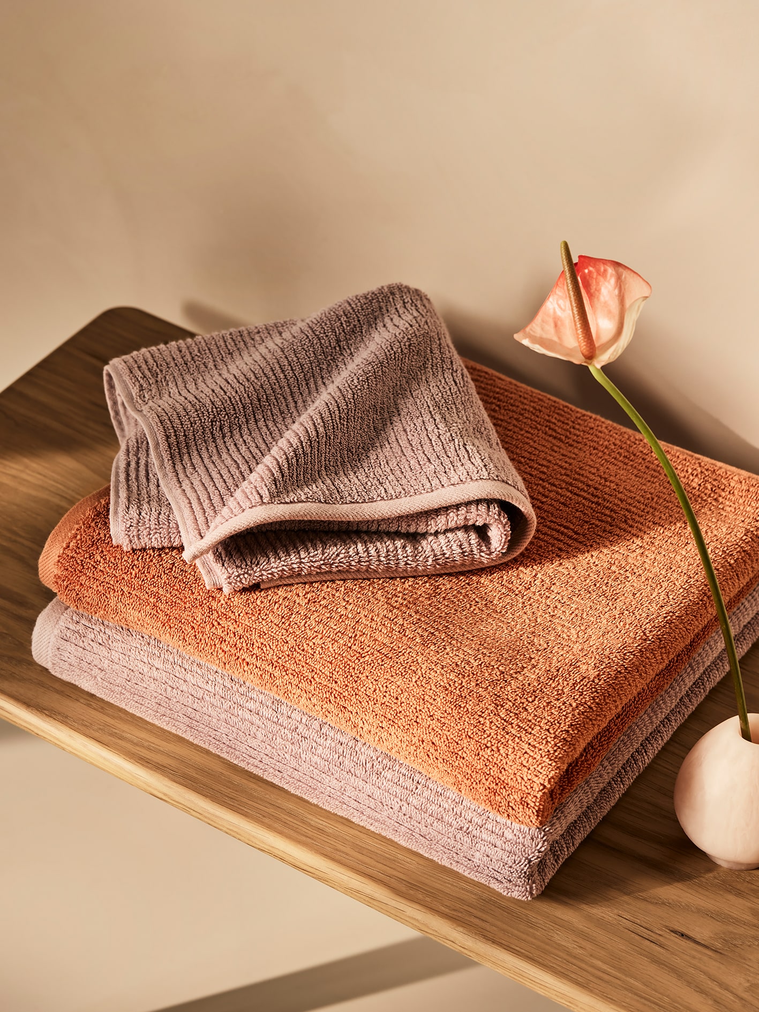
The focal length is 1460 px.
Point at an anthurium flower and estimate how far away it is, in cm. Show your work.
Pixel: (595, 343)
Edges: (563, 242), (749, 740)
Span in pixels = √((749 − 563)² + (740 − 242)²) = 532 px
Physical span ≈ 30.9 cm
Depth = focal length × physical span / span in pixels = 1460 × 30.9 / 532 = 84.8 cm
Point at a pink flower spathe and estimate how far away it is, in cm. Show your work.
Pixel: (601, 308)
Edges: (532, 349), (643, 278)
Span in pixels = √((643 − 532)² + (349 − 278)²) = 132 px
Physical span ≈ 7.6 cm
Depth = focal length × physical span / span in pixels = 1460 × 7.6 / 132 = 84.1 cm
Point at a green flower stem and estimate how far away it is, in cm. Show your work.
Pixel: (697, 537)
Edges: (591, 364), (749, 741)
Span in pixels = √((749 − 591)² + (741 − 364)²) = 409 px
Physical span ≈ 23.5 cm
Depth = focal length × physical span / span in pixels = 1460 × 23.5 / 409 = 83.9 cm
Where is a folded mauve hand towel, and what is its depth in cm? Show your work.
Pixel: (315, 451)
Edges: (120, 439), (512, 467)
Span in pixels = √((512 − 120)² + (467 − 439)²) = 393 px
Physical span ≈ 27.1 cm
Depth = focal length × physical span / span in pixels = 1460 × 27.1 / 393 = 100.7 cm
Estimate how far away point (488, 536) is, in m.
0.997
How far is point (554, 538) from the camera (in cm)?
104.1
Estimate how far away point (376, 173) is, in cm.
120.5
